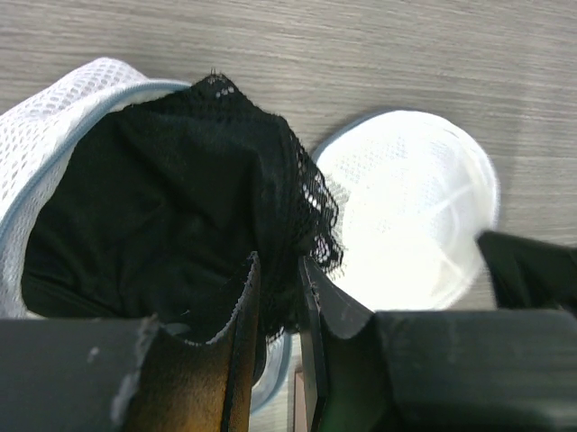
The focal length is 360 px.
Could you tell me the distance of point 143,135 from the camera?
0.174 metres

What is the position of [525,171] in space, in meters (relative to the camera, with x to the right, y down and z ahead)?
(0.197, -0.039, 0.293)

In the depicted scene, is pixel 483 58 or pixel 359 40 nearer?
pixel 359 40

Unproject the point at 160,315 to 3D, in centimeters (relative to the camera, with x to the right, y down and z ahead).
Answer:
(-7.1, 5.4, 19.4)

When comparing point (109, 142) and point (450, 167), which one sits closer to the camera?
point (109, 142)

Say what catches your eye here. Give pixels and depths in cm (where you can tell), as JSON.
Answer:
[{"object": "white mesh laundry bag", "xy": [54, 117]}, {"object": "black lacy bra", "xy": [162, 207], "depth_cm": 19.6}]

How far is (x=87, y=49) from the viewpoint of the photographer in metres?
0.194

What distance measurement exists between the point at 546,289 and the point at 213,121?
0.209 metres

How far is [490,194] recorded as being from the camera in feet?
0.888

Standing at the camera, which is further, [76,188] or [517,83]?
[517,83]

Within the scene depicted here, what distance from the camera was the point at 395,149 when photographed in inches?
9.38

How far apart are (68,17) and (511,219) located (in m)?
0.343

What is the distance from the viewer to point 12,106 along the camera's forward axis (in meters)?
0.188

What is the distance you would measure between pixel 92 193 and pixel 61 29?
91mm

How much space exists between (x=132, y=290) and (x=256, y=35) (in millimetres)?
168

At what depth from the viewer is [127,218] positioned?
19.4 cm

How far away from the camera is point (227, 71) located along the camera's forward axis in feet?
0.709

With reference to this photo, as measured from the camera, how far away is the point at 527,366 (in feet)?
0.103
